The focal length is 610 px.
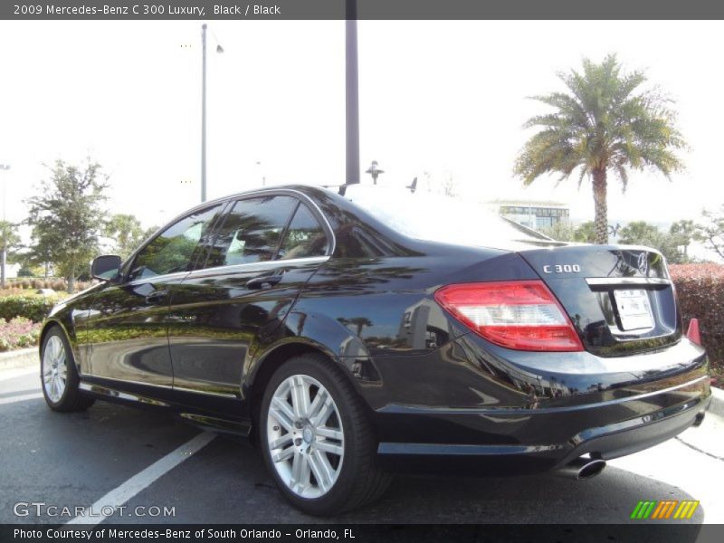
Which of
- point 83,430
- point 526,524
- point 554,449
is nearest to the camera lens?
point 554,449

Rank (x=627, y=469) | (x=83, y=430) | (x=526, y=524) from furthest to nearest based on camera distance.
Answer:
(x=83, y=430) > (x=627, y=469) > (x=526, y=524)

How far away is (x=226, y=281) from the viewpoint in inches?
135

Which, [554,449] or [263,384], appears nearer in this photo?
[554,449]

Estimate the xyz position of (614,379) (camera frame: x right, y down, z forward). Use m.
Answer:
(0.99, 0.42, 2.40)

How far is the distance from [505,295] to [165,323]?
89.8 inches

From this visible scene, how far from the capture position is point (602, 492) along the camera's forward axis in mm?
3172

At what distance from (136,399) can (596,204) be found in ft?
60.7

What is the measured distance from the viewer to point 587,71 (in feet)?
61.1

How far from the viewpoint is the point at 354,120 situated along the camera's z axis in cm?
818

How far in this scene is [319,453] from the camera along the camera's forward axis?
2811 millimetres

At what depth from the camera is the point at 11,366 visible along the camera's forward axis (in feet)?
26.6

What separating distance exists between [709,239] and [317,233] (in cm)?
5260

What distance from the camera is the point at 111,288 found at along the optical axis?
4559 mm

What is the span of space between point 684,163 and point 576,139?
10.4 feet

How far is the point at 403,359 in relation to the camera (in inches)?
98.6

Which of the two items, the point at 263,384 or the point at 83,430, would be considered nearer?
the point at 263,384

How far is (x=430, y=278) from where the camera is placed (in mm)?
2531

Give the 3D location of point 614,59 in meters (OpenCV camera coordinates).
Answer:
(7.61, -6.39, 18.45)

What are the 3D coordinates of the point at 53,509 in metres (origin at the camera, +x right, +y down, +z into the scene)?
(-1.53, 1.18, 3.05)

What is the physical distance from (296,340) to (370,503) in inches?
31.9

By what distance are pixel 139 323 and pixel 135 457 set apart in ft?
2.79

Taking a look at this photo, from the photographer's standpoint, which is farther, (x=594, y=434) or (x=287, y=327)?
(x=287, y=327)
